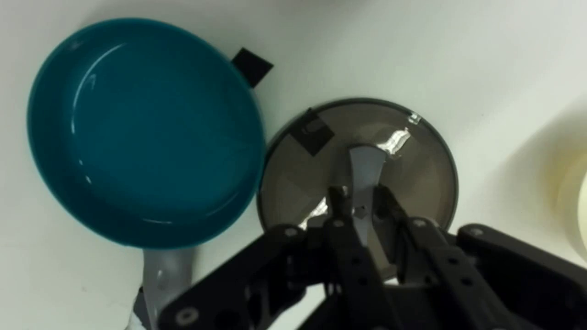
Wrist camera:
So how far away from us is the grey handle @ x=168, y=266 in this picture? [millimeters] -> 201mm
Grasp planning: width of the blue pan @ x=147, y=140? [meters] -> 0.121m
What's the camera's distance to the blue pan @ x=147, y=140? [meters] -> 0.184m
